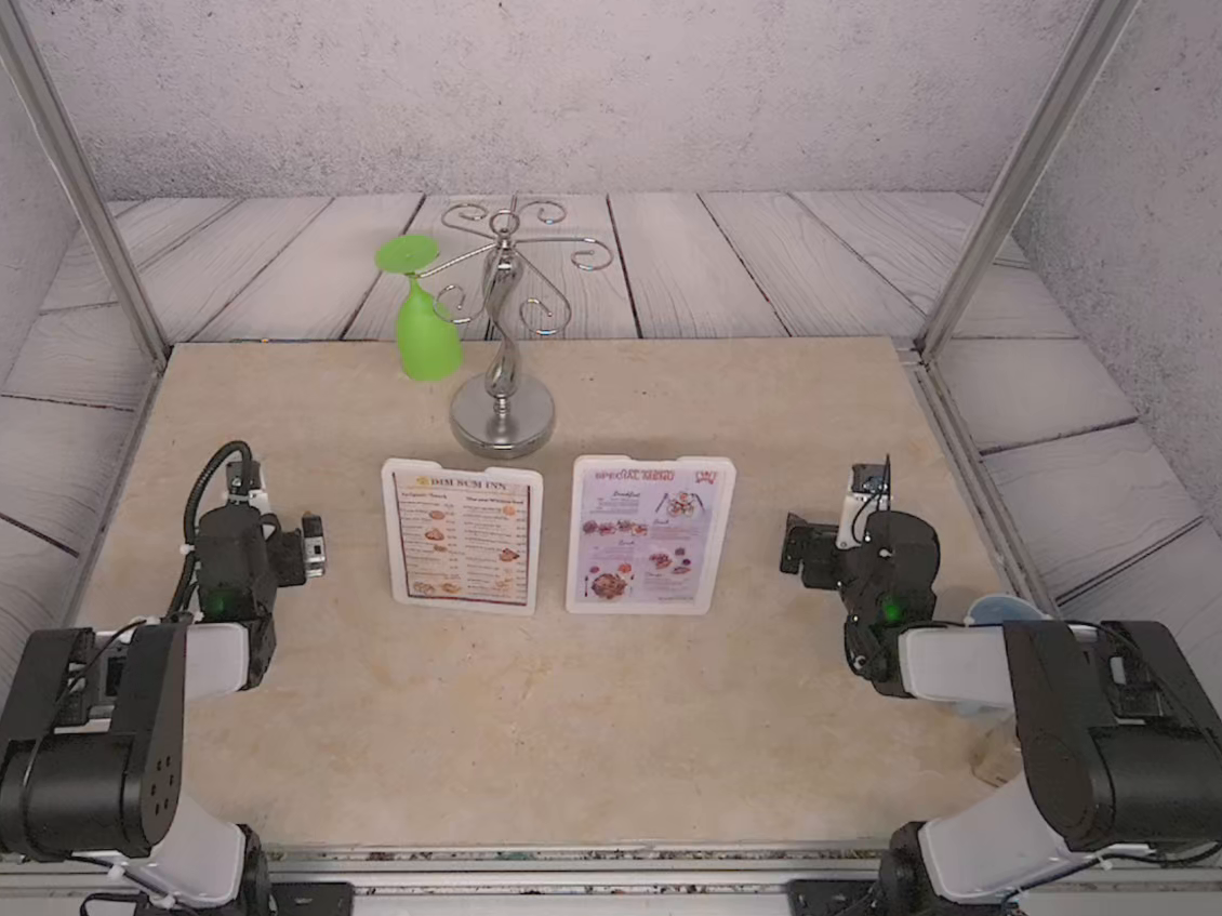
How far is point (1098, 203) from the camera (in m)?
0.932
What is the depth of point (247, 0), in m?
0.893
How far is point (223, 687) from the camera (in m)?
0.651
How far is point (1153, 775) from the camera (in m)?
0.451
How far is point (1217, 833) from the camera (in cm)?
44.9
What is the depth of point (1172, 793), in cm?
44.6
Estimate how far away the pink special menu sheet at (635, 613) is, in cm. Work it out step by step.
Endpoints: (565, 612), (705, 614)
Real size ≈ 16.2 cm
Size in the image = sqrt((705 - 565)^2 + (614 - 612)^2) = 140 px
Focal length ≈ 820 px
Distance from the camera = focal length * real size / size in the image = 820 * 16.2 / 140 = 94.9 cm
